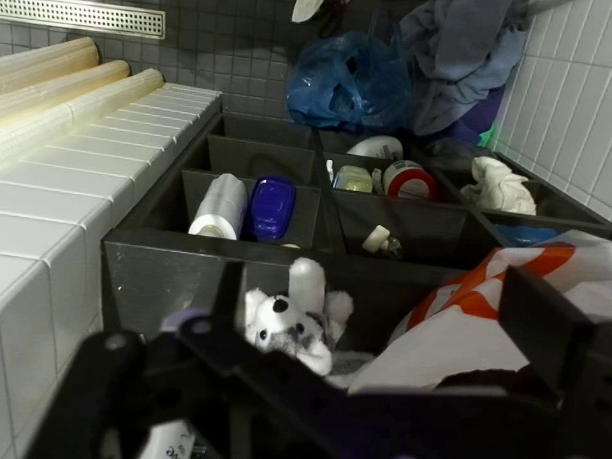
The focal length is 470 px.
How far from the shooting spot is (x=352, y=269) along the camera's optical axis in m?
0.525

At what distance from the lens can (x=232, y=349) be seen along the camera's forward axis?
0.104m

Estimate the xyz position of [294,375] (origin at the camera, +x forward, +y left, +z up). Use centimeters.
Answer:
(9.0, 0.2, -2.8)

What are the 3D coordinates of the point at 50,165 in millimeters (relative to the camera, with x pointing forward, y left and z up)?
(579, 322, 81)

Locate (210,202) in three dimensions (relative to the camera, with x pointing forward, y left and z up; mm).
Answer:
(655, 135, 38)

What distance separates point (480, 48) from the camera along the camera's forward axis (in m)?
1.286

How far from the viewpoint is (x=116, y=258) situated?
1.655ft

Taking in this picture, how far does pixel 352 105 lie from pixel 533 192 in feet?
1.567

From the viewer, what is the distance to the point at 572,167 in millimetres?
1045

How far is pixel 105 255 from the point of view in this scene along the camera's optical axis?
19.81 inches

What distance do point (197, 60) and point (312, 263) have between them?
3.370ft

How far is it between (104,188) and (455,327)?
41.8cm

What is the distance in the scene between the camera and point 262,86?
4.493ft

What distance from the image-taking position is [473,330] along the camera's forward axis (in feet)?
1.112

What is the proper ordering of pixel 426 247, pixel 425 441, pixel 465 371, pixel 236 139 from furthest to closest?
pixel 236 139, pixel 426 247, pixel 465 371, pixel 425 441

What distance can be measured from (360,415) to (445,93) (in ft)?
4.550

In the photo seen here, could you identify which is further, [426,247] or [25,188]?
[426,247]

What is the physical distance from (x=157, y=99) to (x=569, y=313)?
1.124 metres

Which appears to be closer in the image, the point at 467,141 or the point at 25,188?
the point at 25,188

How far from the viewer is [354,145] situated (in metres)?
1.273

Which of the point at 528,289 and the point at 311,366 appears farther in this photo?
the point at 311,366

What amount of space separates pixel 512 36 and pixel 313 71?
54.5cm

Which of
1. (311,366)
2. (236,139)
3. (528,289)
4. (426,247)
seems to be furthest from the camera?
(236,139)
